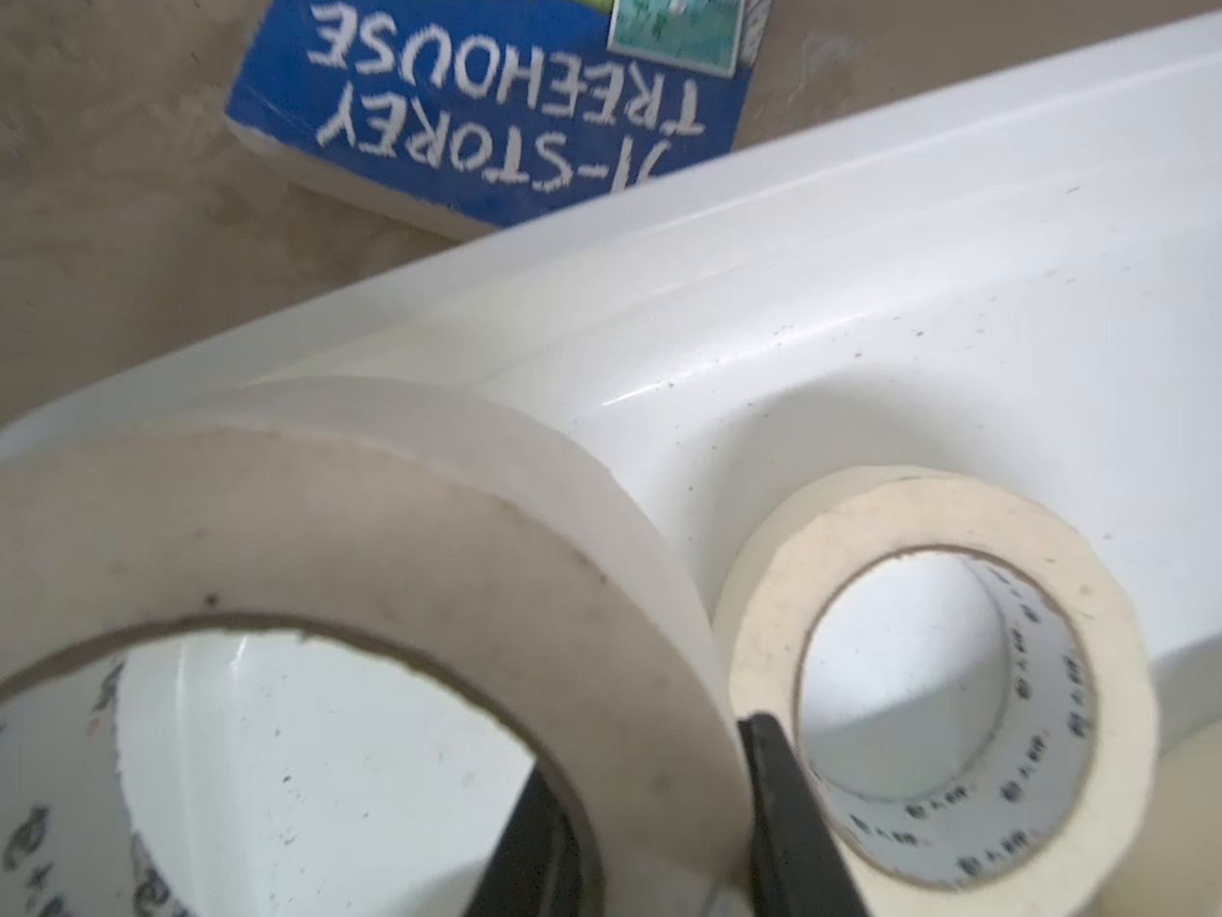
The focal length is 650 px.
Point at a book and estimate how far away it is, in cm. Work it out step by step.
Position in the image: (516, 20)
Endpoints: (256, 30), (763, 30)
Size in pixels = 763 − 256 = 507 px
Actual size ≈ 13.3 cm
Depth = focal length × actual size / size in pixels = 650 × 13.3 / 507 = 17.1 cm
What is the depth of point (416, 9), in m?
0.172
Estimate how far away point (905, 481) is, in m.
0.166
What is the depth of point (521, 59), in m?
0.174
